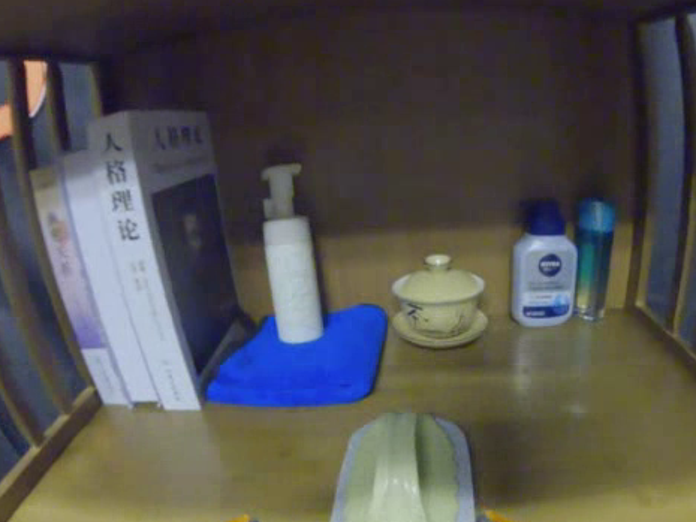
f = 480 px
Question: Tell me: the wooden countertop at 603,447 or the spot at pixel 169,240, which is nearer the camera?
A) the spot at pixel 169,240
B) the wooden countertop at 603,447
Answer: B)

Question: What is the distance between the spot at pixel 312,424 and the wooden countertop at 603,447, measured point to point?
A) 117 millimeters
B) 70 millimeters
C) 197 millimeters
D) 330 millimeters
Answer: C)

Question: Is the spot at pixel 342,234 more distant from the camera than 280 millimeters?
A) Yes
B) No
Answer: A)

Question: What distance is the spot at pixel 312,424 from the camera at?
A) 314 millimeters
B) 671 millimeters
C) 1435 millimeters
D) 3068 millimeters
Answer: A)

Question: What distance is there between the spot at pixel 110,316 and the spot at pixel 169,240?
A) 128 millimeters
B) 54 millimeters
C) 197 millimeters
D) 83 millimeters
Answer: D)

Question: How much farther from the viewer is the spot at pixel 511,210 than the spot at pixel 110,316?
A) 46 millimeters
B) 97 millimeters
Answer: B)

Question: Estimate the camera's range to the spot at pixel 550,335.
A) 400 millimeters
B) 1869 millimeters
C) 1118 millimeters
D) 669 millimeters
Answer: A)

